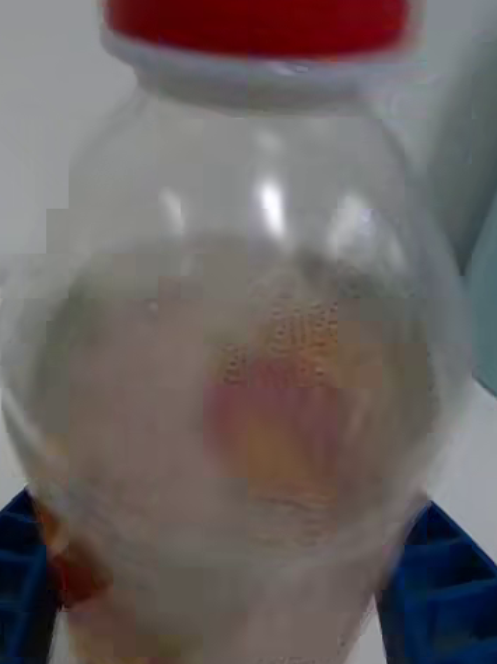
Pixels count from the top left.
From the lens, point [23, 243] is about 32.5 centimeters away.
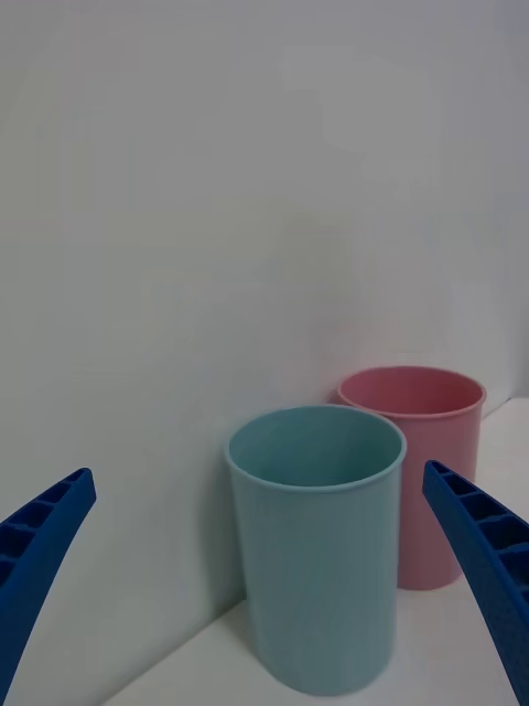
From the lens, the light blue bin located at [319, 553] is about 34.9 centimeters away.
